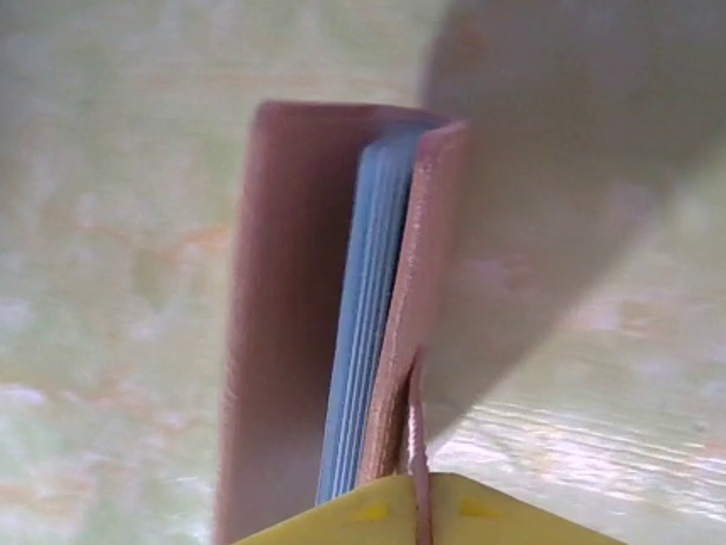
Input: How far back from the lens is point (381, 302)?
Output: 4.9 in
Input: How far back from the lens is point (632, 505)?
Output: 6.6 in
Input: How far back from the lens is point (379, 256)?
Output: 4.8 in
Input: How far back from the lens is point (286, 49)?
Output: 6.9 in
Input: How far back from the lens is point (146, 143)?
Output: 7.8 in
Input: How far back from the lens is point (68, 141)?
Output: 8.3 in
